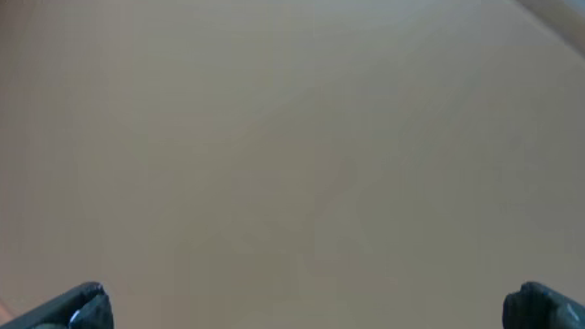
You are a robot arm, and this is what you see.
I need to know: is the point at (476, 4) nearer the camera than the point at (124, 323) is?
Answer:
yes
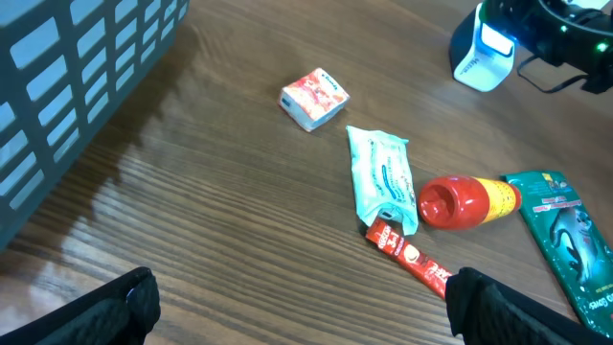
I need to know: is the point at (136, 276) nearer the camera than the point at (489, 62) is?
Answer:
yes
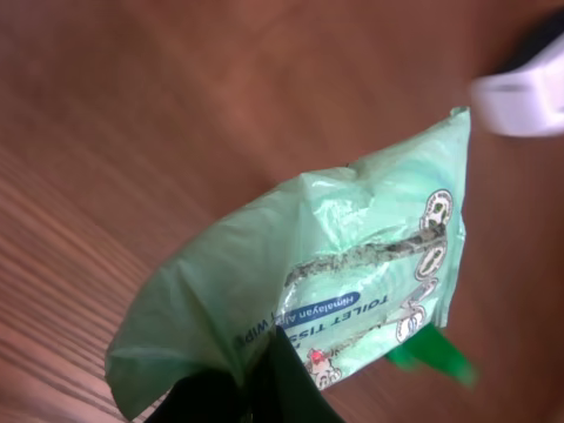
I need to know: is the point at (311, 197) nearer the camera than the point at (302, 125) is?
Answer:
yes
